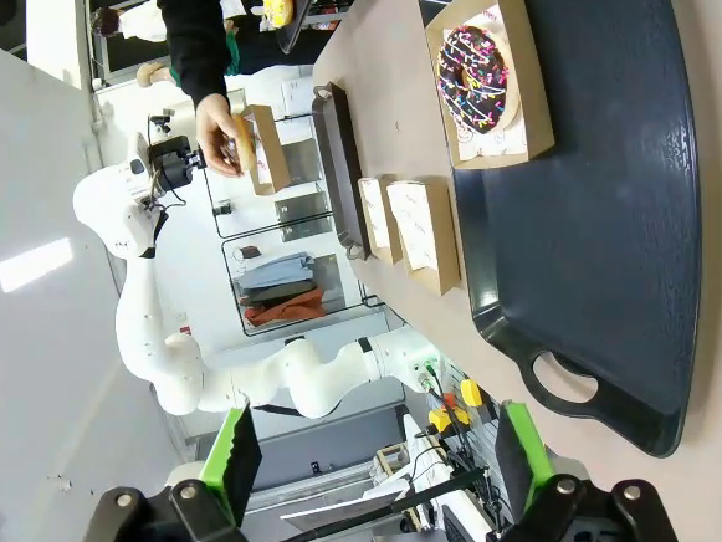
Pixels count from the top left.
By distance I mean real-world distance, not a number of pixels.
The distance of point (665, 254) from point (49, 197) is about 364.7 centimetres.
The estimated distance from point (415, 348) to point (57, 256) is 293.5 centimetres.
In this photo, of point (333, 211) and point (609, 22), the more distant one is point (333, 211).
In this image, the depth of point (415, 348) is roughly 112.1 centimetres.
